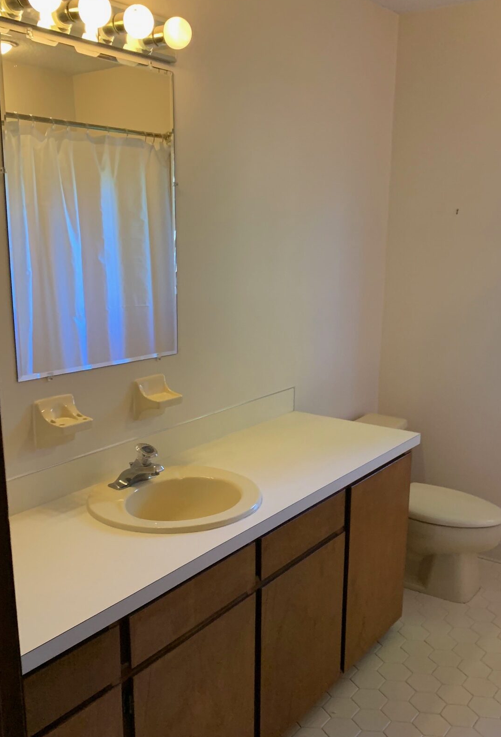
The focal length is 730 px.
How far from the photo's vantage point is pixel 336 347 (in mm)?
3166

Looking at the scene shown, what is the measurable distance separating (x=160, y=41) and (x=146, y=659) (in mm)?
1584

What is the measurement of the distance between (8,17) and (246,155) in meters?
0.94

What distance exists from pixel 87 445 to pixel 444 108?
2.20 m

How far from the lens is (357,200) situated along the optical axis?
10.3ft

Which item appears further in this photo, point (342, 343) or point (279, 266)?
point (342, 343)

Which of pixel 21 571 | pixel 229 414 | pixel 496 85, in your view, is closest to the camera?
pixel 21 571

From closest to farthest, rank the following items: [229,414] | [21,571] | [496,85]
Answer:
[21,571] → [229,414] → [496,85]

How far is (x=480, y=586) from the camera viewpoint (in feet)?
10.2

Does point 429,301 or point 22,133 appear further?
point 429,301

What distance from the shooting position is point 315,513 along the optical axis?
2055mm

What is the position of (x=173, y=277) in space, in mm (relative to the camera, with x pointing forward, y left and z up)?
(2251, 234, 276)

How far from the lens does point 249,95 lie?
246 cm

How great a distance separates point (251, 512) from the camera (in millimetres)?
1853

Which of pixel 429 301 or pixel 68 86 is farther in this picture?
pixel 429 301

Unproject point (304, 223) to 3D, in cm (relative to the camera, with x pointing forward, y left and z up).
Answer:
(282, -21, 56)

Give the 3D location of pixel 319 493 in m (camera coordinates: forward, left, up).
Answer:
(2.04, -0.20, -0.36)

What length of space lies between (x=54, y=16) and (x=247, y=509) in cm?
130

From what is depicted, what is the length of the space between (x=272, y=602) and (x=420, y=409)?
5.78 feet

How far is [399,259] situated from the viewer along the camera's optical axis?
3.41 metres

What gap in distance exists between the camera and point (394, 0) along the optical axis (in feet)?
9.94

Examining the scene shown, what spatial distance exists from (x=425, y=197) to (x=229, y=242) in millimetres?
1255

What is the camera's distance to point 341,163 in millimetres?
2998
